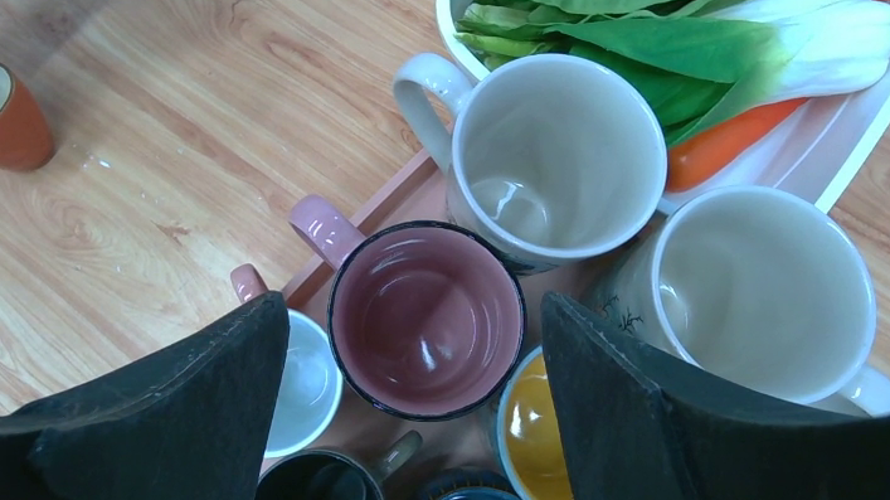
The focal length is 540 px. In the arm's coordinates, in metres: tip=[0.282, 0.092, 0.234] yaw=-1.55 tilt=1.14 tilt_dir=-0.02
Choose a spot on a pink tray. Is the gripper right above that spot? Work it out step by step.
Pink tray: at (365, 431)
Where the gripper would land: (391, 341)
Offset right in the picture ≈ -0.015 m
Offset up in the picture ≈ -0.049 m
Picture right, in the arm's axes = (cos(yaw), sin(yaw)) = (cos(-1.55), sin(-1.55)) = (0.021, -1.000)
Picture up, in the arm's axes = (-sin(yaw), cos(yaw)) = (1.000, 0.021)
Move = offset right × picture right + offset up × picture up = -0.015 × (0.021, -1.000) + (-0.049) × (1.000, 0.021) = (-0.049, 0.014) m
Target = tip + move = (0.282, 0.092) + (-0.049, 0.014) = (0.233, 0.106) m
Length of the move = √((-0.049)² + 0.014²) = 0.051 m
Lined up (within 0.02 m)? 0.051 ≥ 0.02, so no
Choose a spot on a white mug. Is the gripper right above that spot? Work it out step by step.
White mug: at (550, 158)
Where the gripper would land: (391, 341)
Offset right in the picture ≈ 0.092 m
Offset up in the picture ≈ 0.106 m
Picture right, in the arm's axes = (cos(yaw), sin(yaw)) = (cos(-1.55), sin(-1.55)) = (0.021, -1.000)
Picture up, in the arm's axes = (-sin(yaw), cos(yaw)) = (1.000, 0.021)
Move = offset right × picture right + offset up × picture up = 0.092 × (0.021, -1.000) + 0.106 × (1.000, 0.021) = (0.108, -0.090) m
Target = tip + move = (0.282, 0.092) + (0.108, -0.090) = (0.390, 0.002) m
Length of the move = √(0.108² + (-0.090)²) = 0.141 m
Lined up (within 0.02 m)? 0.141 ≥ 0.02, so no
